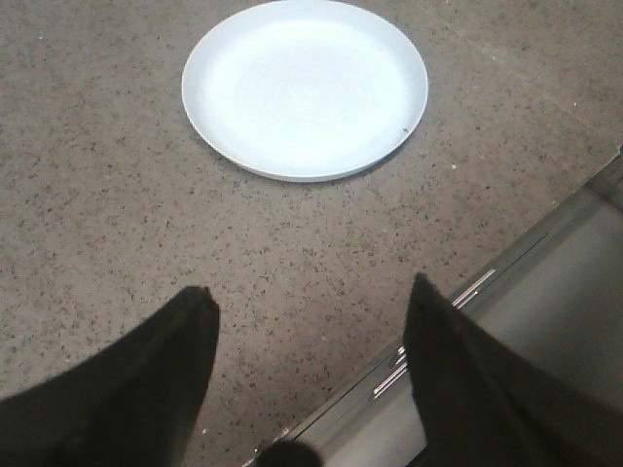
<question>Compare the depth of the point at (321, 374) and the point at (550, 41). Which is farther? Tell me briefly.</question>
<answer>Probably the point at (550, 41).</answer>
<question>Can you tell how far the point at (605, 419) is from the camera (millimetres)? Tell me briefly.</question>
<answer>Close to 67 mm.</answer>
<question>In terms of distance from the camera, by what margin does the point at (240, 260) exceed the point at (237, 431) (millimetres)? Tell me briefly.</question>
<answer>by 50 mm</answer>
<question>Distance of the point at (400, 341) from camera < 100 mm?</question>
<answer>no</answer>
